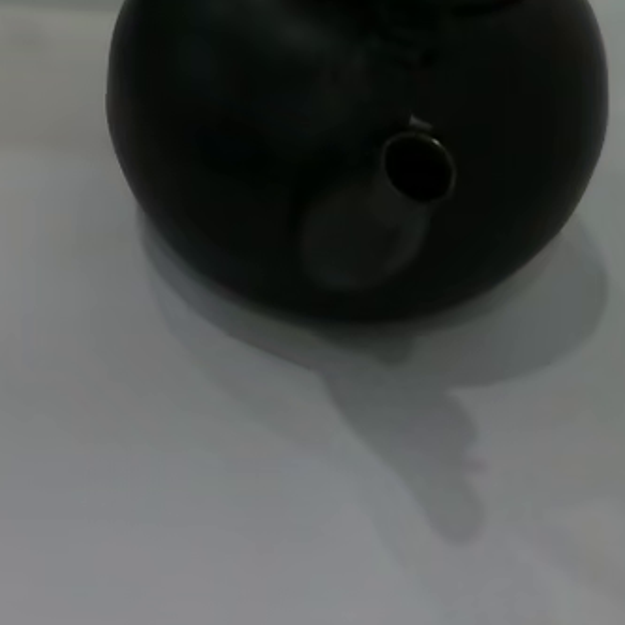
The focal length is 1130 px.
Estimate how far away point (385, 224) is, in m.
0.219
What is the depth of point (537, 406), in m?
0.284
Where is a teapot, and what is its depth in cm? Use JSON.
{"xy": [355, 147], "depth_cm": 23.5}
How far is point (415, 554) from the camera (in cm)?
24.7
